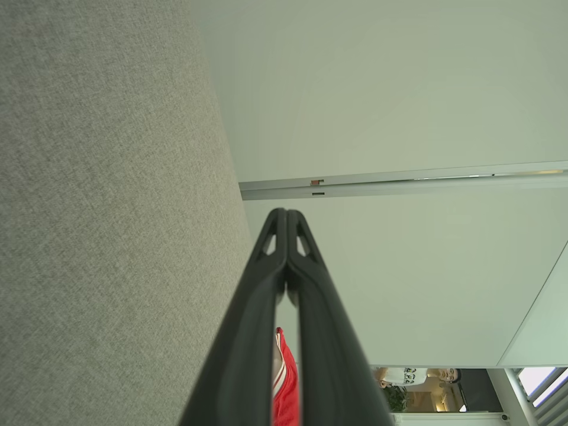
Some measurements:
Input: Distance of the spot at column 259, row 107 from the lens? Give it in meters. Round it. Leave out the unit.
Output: 0.68
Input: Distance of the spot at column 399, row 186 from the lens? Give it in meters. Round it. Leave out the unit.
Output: 0.78
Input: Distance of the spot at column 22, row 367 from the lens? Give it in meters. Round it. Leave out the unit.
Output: 0.12
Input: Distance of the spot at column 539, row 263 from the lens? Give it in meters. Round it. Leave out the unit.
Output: 0.87
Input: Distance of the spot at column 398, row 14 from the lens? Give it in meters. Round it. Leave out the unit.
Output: 0.55
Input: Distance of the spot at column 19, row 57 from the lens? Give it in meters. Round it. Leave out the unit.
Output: 0.12
